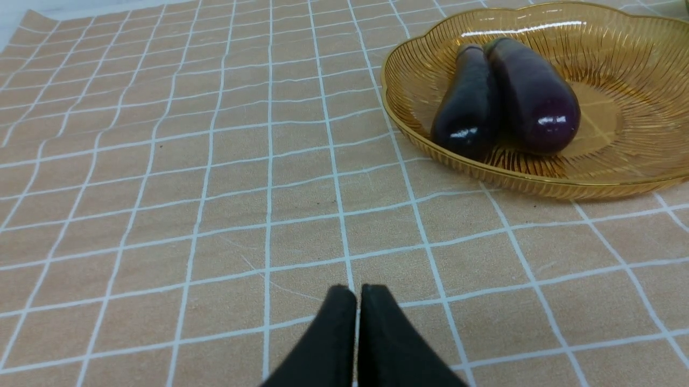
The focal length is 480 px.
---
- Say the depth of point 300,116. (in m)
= 0.403
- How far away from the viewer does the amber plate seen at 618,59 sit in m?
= 0.385
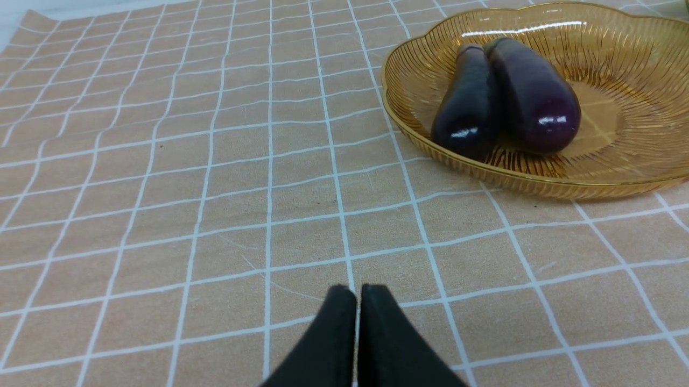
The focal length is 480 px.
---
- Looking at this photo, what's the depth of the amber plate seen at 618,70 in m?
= 0.381
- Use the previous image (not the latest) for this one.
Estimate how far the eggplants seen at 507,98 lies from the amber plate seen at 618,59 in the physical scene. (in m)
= 0.129
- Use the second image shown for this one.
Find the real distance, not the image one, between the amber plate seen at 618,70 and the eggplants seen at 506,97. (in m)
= 0.121
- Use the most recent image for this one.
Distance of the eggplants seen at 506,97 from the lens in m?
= 0.329
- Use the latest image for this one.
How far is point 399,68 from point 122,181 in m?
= 0.228
